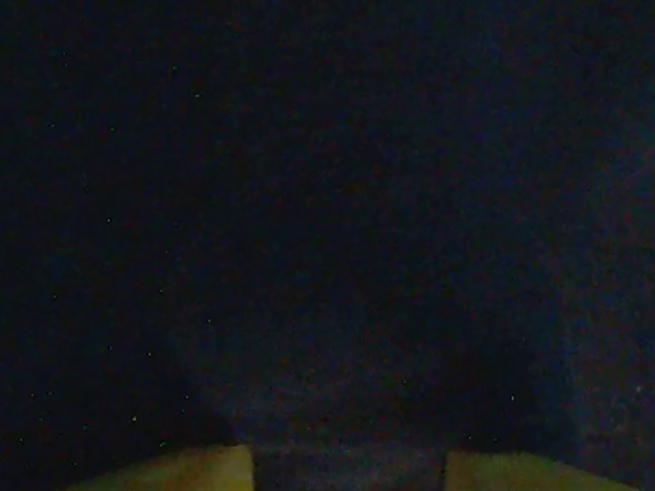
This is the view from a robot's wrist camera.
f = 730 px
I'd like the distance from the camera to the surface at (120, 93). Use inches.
Around 2.7in.

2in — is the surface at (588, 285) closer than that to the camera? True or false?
False.

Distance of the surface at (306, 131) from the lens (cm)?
Around 7.4cm.

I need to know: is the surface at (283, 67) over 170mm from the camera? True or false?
False.

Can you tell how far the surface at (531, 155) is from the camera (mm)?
Around 81mm.

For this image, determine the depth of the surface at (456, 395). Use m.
Around 0.093m.

